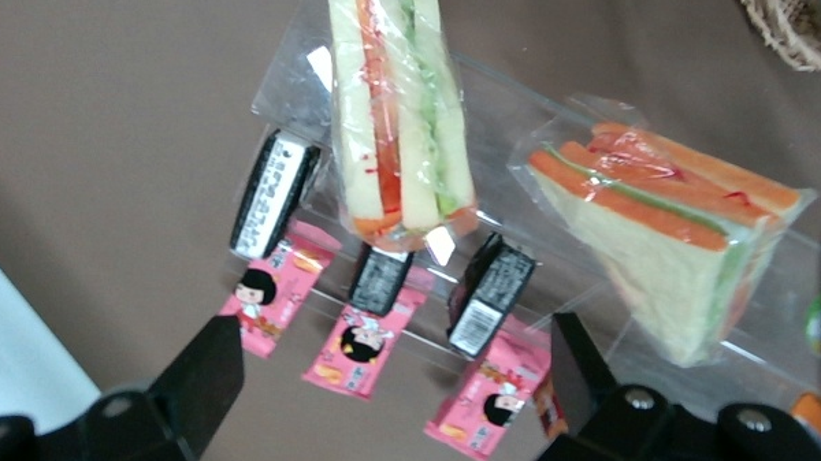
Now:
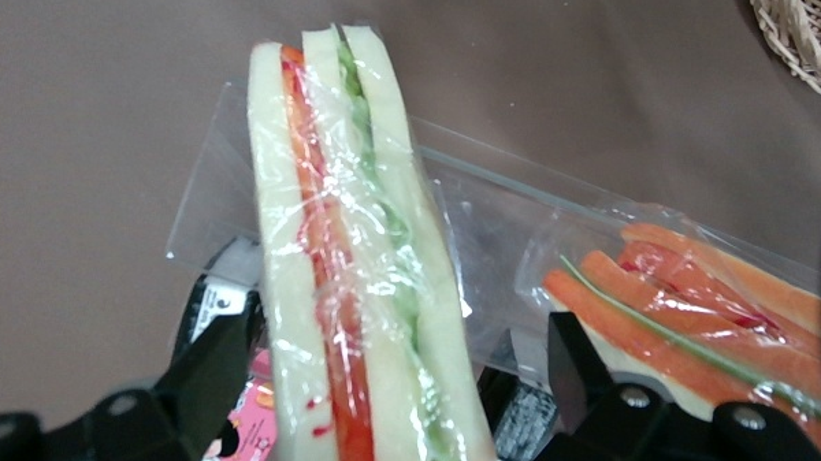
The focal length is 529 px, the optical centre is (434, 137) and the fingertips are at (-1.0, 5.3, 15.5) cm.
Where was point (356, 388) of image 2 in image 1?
[393, 155]
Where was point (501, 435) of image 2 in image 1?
[486, 284]
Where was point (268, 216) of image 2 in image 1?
[342, 58]
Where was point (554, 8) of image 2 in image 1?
out of view
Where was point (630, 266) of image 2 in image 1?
[594, 148]
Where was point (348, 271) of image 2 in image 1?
[392, 93]
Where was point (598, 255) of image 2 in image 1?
[573, 143]
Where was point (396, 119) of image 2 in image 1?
[432, 11]
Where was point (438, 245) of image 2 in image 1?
[453, 87]
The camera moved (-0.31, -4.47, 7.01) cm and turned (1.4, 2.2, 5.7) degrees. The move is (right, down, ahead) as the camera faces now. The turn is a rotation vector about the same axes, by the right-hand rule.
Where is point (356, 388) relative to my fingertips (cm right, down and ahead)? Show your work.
Match in image 1: (393, 155)
Lens distortion: small
Without the rotation = (393, 155) rotated by (-1.4, -2.2, -5.7) degrees = (375, 173)
Parallax in y = 173 - 388 = -215 px
Pixels from centre = 173 - 137 = 36 px
Depth = (focal length · move down - pixels from centre · move ahead) / parallax = (529 · (-4.47) - 36 · 7.01) / (-215) = (-2364.63 - 252.36) / (-215) = -2616.99 / (-215) = 12.2 cm
Right of the camera = (x - centre x) · depth / focal length = (356 - 434) · 12.2 / 529 = -1.8 cm
Down from the camera = (y - centre y) · depth / focal length = (388 - 137) · 12.2 / 529 = 5.8 cm
Offset = (right, down, depth) - fingertips = (-1.8, 5.8, 12.2) - (-1.0, 5.3, 15.5) = (-0.8, 0.5, -3.3) cm
Between the fingers? maybe
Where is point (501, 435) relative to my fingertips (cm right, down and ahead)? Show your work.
Match in image 1: (486, 284)
Lens distortion: small
Without the rotation = (486, 284) rotated by (-1.4, -2.2, -5.7) degrees = (481, 293)
Parallax in y = 293 - 435 = -142 px
Pixels from centre = 293 - 137 = 156 px
Depth = (focal length · move down - pixels from centre · move ahead) / parallax = (529 · (-4.47) - 156 · 7.01) / (-142) = (-2364.63 - 1093.56) / (-142) = -3458.19 / (-142) = 24.4 cm
Right of the camera ≈ 3.1 cm
Down from the camera ≈ 14.0 cm
Offset = (right, down, depth) - fingertips = (3.1, 14.0, 24.4) - (-1.0, 5.3, 15.5) = (4.1, 8.7, 8.9) cm
Between the fingers? no
